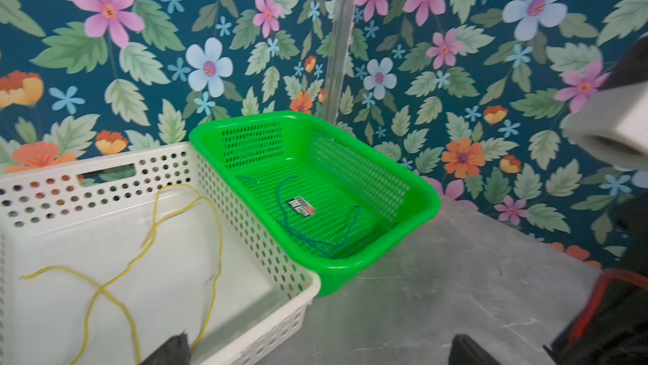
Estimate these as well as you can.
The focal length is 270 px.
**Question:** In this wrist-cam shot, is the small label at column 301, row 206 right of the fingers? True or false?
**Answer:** false

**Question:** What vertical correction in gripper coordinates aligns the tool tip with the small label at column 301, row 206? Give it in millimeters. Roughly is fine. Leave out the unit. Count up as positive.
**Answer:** -147

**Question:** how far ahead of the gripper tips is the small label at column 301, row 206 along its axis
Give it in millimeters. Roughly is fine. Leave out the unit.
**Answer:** 363

